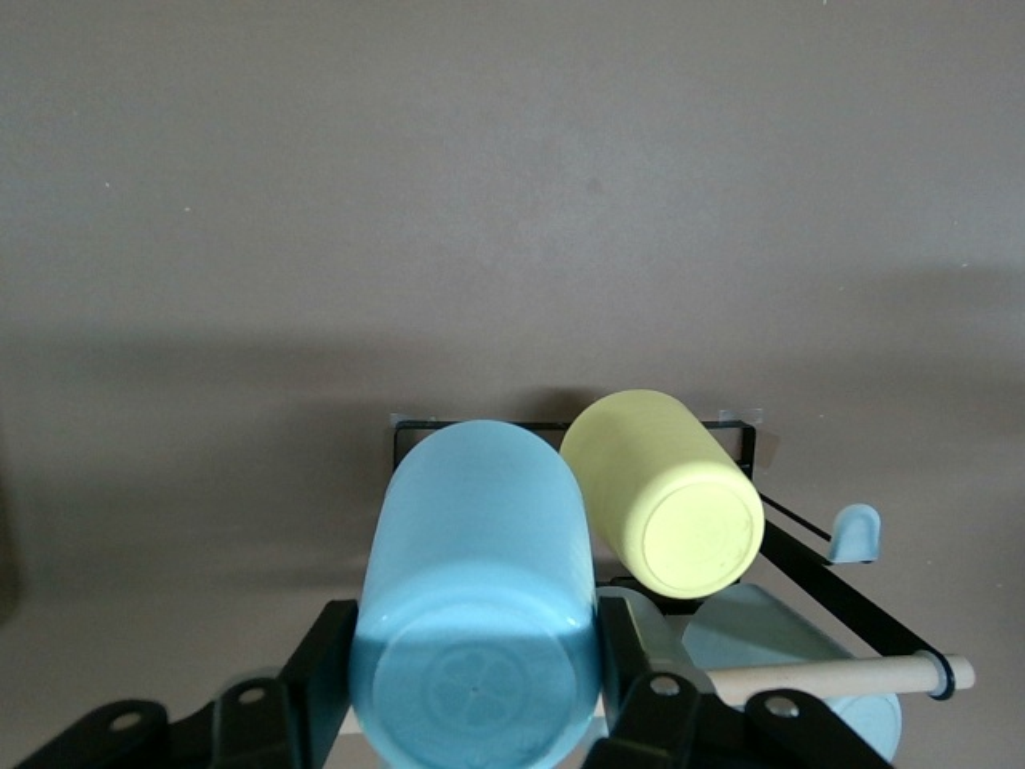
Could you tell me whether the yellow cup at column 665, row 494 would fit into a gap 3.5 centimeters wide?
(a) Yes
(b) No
(b)
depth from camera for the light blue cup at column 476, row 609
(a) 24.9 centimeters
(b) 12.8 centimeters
(b)
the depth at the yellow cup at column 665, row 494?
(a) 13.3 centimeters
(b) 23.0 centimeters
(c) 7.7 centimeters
(b)
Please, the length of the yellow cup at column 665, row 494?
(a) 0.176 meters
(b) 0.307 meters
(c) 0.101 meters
(c)
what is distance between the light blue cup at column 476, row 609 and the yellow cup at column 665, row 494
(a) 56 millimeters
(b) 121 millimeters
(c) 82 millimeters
(b)
